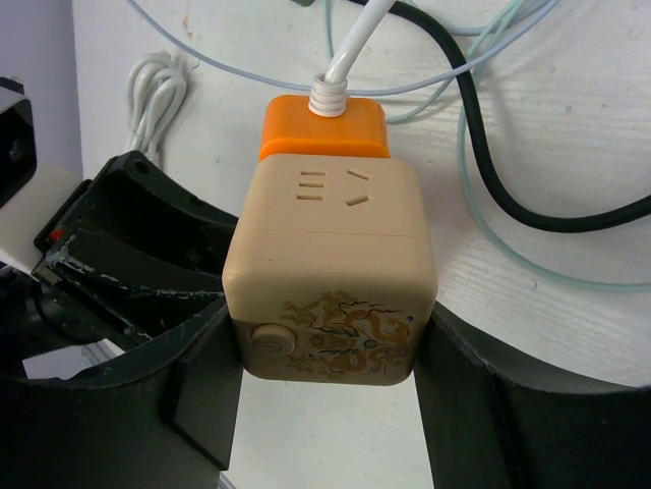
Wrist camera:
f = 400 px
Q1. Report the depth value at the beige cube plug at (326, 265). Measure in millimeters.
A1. Close to 101 millimeters.

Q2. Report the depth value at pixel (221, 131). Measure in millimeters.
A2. Close to 357 millimeters.

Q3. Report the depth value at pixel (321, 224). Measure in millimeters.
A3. Close to 110 millimeters.

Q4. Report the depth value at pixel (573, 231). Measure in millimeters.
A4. Close to 179 millimeters.

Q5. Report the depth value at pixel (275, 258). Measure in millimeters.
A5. Close to 102 millimeters.

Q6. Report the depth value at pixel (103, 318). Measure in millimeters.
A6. Close to 185 millimeters.

